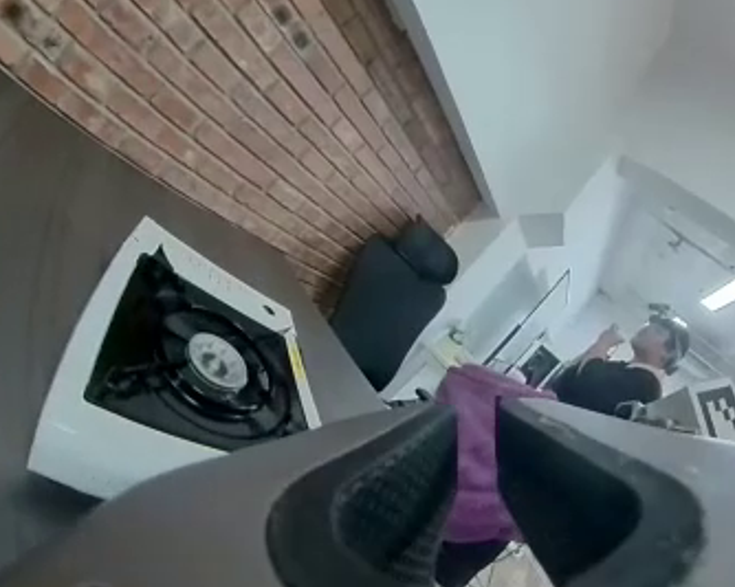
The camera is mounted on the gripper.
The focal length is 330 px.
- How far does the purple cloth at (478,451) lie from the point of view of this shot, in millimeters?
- Its depth is about 177 mm.
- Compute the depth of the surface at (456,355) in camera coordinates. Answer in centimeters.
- It's about 162.8 cm away.
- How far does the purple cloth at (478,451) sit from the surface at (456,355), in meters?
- roughly 1.516 m
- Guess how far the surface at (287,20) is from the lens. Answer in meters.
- 0.596 m.
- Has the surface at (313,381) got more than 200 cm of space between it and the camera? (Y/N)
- N
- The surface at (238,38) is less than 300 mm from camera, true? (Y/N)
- N
